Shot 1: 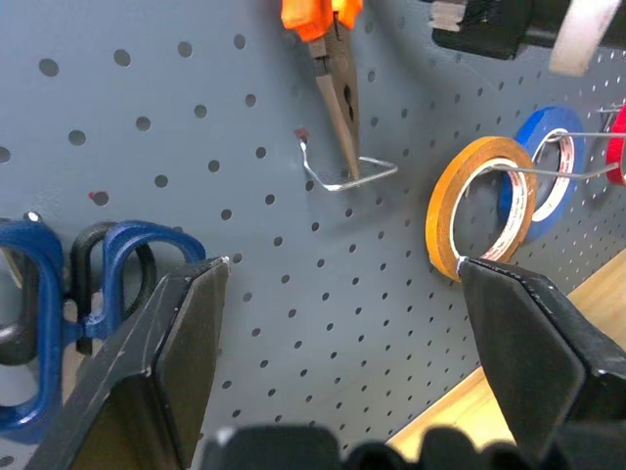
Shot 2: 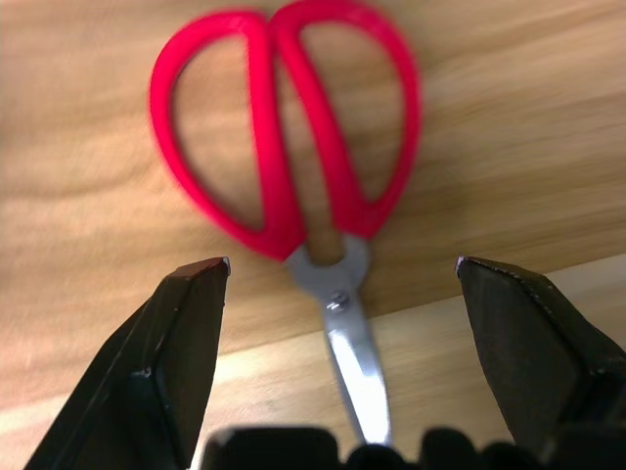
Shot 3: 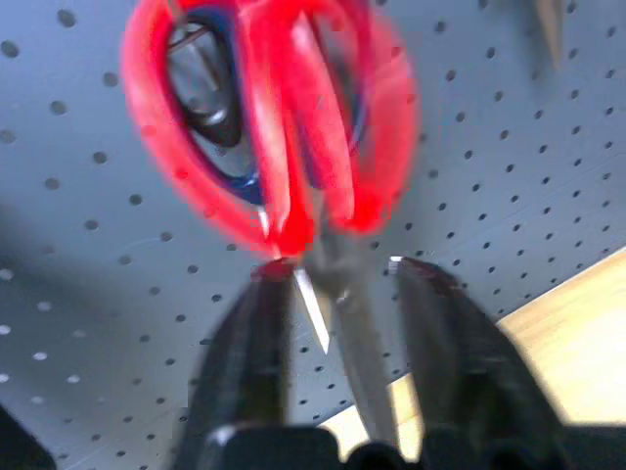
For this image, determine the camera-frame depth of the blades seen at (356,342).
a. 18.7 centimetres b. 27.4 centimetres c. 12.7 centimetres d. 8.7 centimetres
c
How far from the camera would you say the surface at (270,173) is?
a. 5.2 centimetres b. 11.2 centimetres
b
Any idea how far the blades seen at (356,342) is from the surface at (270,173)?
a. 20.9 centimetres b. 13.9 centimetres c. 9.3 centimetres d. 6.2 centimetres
d
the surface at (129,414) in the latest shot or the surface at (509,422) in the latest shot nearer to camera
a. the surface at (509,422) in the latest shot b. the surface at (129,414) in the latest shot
a
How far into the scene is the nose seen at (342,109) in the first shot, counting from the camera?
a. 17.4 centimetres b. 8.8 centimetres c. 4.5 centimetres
a
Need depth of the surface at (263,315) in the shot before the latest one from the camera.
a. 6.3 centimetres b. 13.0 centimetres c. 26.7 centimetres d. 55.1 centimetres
b
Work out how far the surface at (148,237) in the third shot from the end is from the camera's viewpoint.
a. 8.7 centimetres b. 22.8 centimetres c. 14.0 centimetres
c
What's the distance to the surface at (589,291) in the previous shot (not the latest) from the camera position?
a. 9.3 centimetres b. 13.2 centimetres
b
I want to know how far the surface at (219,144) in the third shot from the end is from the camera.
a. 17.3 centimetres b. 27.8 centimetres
a
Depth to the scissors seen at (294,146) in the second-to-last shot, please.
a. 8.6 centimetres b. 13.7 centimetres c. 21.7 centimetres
b
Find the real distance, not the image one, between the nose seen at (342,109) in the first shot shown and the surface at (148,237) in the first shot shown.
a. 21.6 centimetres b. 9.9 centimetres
b
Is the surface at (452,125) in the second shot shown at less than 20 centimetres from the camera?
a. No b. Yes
b
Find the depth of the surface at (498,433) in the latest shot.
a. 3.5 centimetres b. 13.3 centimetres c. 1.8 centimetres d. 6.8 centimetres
d
